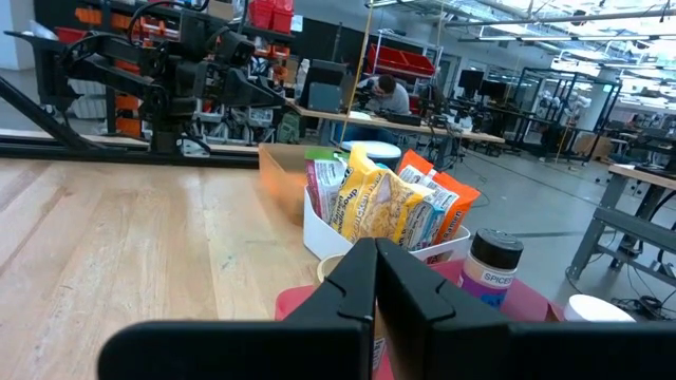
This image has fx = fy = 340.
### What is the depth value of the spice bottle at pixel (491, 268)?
0.31 metres

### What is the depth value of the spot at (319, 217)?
0.45 metres

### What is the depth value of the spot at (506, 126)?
5.47 metres

